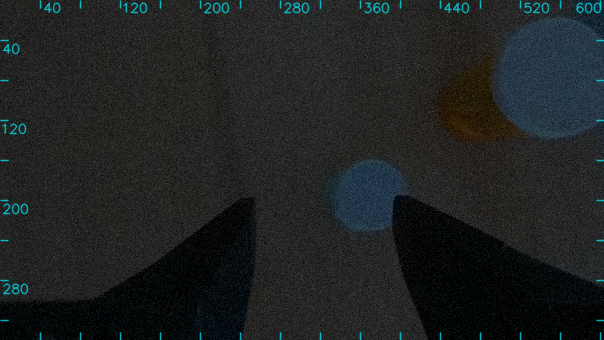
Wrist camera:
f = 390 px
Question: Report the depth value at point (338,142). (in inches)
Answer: 8.1 inches

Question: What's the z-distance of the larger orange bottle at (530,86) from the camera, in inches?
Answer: 5.6 inches

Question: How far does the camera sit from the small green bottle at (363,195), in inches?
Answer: 5.6 inches

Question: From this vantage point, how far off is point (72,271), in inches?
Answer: 13.2 inches

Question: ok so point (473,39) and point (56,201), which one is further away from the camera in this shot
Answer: point (56,201)

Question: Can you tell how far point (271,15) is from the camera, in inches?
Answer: 8.1 inches

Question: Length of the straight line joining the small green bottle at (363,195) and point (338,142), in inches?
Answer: 2.6 inches

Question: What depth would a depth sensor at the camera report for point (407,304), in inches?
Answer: 8.0 inches

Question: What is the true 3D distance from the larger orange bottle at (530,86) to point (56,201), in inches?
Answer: 14.3 inches

